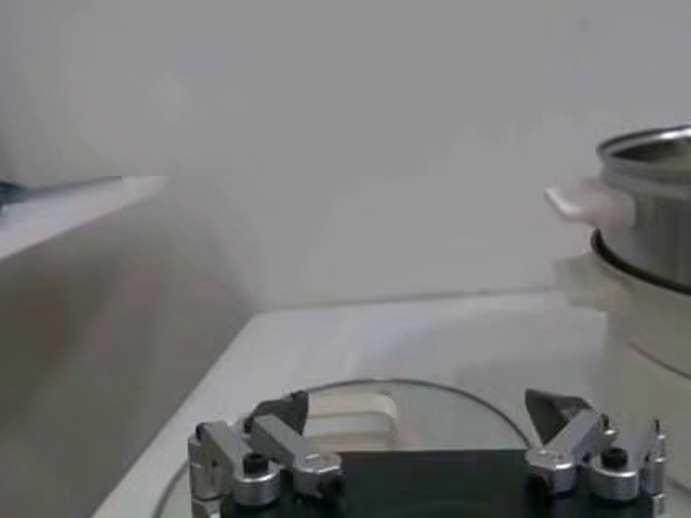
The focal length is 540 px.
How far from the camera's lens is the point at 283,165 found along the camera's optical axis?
719 millimetres

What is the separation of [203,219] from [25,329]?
0.350m

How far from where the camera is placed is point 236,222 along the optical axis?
2.475 ft

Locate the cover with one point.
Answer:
(402,397)

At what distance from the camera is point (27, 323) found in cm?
85.7

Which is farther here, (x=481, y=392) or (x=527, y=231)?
(x=527, y=231)

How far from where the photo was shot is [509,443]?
0.412 m

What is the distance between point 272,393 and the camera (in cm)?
55.0

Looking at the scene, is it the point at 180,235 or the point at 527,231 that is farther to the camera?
the point at 180,235

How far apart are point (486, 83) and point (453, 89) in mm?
40

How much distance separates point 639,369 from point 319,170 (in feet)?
1.549

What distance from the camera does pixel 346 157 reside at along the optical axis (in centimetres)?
70.1

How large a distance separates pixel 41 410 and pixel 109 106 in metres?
0.508

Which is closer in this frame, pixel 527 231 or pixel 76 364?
pixel 527 231

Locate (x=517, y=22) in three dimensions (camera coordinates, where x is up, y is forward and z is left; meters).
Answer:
(0.275, 0.618, -0.200)

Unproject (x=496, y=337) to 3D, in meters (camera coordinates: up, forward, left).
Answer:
(-0.089, 0.598, -0.171)

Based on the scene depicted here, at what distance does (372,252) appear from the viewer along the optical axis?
73.4 centimetres

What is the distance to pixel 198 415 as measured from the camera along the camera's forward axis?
533 mm
